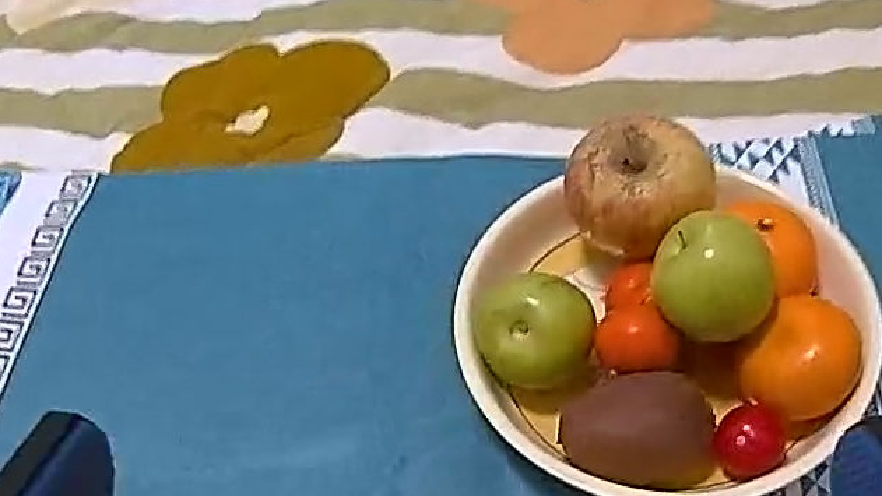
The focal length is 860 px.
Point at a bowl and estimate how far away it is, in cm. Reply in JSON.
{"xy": [536, 236], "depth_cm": 43.9}
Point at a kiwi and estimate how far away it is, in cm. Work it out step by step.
Pixel: (638, 425)
Endpoints: (559, 430), (713, 430)
Span in the image = 713 - 559 = 154 px
Physical span ≈ 6.3 cm
Depth = focal length * physical span / span in the image = 860 * 6.3 / 154 = 35.2 cm
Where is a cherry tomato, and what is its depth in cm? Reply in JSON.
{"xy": [638, 337], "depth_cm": 35.2}
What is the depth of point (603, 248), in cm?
40.2
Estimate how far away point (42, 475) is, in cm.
9.4
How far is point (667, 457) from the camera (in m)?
0.327
